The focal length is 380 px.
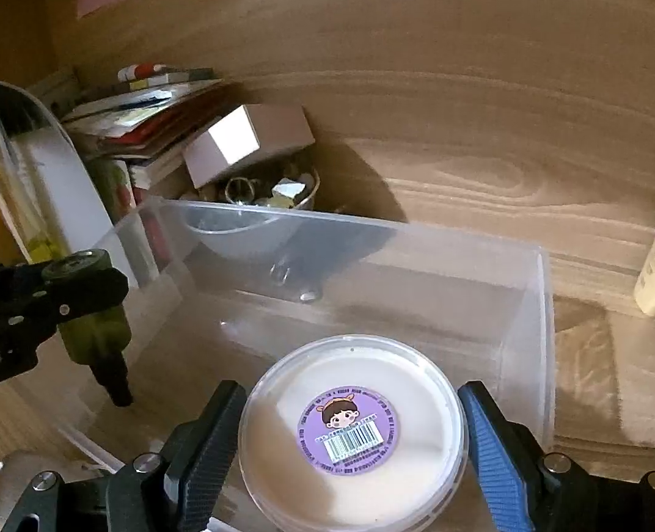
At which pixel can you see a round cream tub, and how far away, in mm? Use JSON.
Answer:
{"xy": [352, 441], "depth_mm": 97}

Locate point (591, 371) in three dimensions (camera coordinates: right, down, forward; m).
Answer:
(0.161, 0.062, 0.183)

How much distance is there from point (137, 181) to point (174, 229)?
4.9 cm

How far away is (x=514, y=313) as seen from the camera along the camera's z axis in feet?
0.617

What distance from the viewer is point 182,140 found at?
264mm

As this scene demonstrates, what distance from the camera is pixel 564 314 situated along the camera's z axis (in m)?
0.220

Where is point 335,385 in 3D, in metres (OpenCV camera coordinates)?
(0.002, 0.034, 0.106)

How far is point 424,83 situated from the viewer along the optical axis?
23.3cm

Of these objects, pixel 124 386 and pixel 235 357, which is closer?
pixel 124 386

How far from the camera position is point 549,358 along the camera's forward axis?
11.7 centimetres

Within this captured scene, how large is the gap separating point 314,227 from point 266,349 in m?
0.084

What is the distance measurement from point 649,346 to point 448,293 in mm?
157

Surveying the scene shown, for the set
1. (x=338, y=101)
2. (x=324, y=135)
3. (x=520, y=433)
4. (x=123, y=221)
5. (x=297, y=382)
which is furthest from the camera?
(x=324, y=135)

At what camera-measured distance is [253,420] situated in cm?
10.4

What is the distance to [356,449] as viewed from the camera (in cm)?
9.6

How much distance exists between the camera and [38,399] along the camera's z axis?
203 mm

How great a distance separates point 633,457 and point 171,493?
21.7 cm

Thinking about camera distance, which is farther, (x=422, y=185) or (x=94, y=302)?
(x=422, y=185)

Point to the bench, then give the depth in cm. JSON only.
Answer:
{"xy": [508, 145], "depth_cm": 23.3}
